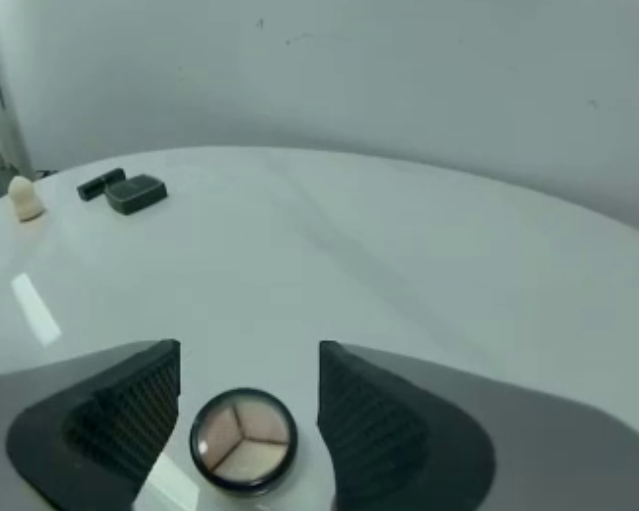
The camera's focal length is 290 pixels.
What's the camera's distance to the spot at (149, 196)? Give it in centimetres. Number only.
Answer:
32.2
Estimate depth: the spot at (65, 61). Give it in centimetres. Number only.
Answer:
75.2
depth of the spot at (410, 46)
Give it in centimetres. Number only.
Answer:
35.6
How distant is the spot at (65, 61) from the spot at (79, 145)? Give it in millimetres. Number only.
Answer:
402
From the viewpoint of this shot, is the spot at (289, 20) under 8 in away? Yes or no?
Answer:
no
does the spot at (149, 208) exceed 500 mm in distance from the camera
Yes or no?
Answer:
no
